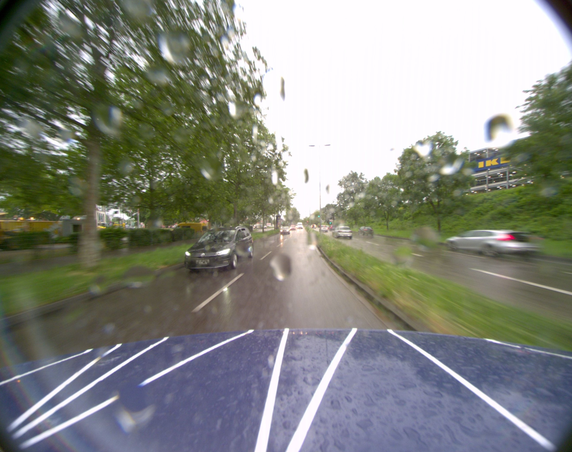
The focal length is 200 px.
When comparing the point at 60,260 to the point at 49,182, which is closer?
the point at 60,260

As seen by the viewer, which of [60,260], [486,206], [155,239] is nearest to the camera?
[60,260]

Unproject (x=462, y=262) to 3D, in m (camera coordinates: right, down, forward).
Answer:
(8.20, 1.61, 9.38)

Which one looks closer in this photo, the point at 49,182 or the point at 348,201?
the point at 49,182

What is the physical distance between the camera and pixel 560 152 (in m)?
10.8

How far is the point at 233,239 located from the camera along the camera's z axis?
901cm

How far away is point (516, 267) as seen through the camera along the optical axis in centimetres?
844

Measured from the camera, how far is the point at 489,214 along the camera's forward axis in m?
25.1

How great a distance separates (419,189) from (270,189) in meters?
17.1

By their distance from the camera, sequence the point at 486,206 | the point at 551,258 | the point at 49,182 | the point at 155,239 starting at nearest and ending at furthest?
1. the point at 551,258
2. the point at 49,182
3. the point at 155,239
4. the point at 486,206

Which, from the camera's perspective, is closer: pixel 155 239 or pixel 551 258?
pixel 551 258

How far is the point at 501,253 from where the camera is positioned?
974cm

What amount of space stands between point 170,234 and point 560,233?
111 feet

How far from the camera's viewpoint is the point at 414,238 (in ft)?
74.4

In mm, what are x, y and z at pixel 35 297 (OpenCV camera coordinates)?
(-5939, 1634, 4734)

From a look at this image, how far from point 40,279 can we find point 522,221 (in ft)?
111

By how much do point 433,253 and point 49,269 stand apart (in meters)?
19.3

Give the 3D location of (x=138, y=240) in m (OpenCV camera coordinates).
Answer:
(-13.09, 1.03, 17.70)

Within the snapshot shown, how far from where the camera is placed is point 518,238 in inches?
361

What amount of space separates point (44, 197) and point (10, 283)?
287 inches

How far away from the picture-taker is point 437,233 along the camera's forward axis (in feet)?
91.2

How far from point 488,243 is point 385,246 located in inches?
238

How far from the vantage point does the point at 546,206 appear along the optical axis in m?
19.3
